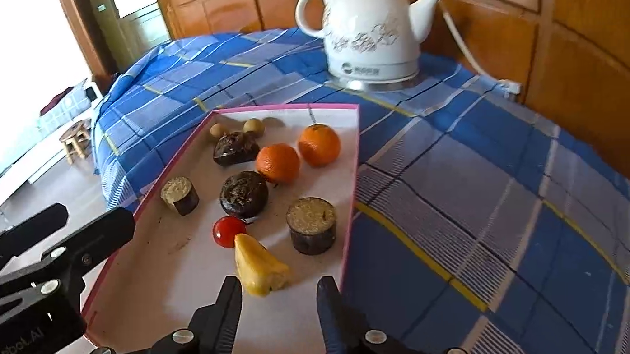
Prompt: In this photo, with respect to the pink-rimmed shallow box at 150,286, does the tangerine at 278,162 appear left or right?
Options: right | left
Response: right

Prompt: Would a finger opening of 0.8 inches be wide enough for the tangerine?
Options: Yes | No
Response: No

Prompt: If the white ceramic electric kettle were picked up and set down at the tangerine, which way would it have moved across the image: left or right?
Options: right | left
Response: left

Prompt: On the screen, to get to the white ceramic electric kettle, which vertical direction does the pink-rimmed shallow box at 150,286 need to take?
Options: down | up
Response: up

